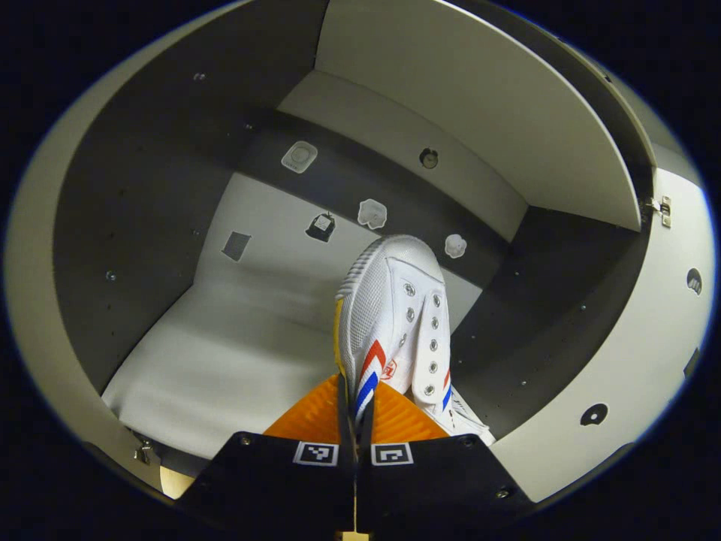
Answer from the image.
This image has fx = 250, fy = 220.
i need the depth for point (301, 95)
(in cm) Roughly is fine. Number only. 29
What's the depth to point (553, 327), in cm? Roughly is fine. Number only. 28
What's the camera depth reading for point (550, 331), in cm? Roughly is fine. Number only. 28
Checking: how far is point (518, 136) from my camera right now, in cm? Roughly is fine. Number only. 26
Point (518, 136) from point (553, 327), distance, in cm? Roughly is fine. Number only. 34
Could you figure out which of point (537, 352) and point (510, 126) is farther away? point (537, 352)
